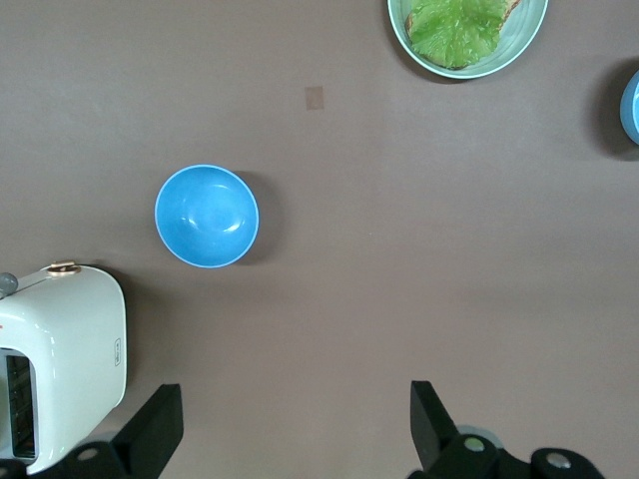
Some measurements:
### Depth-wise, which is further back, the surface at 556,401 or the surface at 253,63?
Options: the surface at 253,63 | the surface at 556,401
the surface at 556,401

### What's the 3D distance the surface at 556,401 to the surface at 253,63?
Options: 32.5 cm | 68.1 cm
68.1 cm

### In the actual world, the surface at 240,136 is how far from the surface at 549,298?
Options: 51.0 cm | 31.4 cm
51.0 cm

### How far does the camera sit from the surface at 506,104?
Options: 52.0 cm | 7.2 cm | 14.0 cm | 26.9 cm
52.0 cm

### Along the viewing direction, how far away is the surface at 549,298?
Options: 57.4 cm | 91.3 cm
57.4 cm

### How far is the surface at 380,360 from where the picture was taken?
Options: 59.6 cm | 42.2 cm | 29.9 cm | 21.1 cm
59.6 cm

